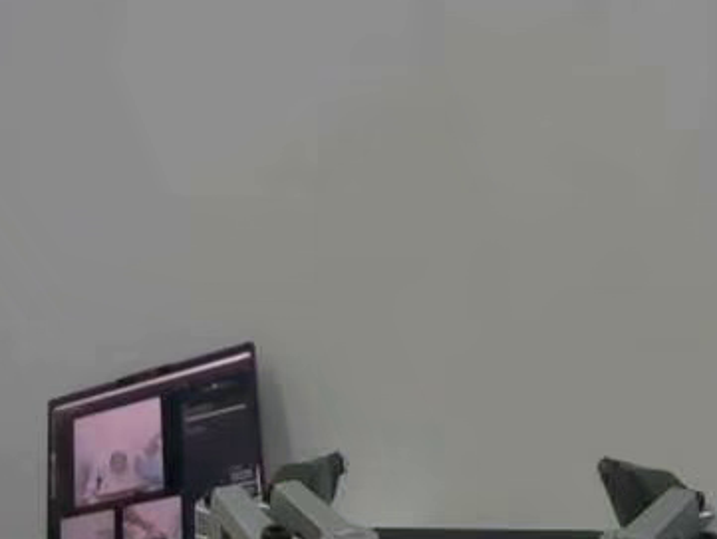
| camera range gap the spot at (6, 74) over the spot at (571, 223) | 20.0 inches. |
| the spot at (22, 530) depth from viewpoint | 42.0 inches. |
| the spot at (406, 136) or the spot at (56, 44) in front | The spot at (406, 136). |
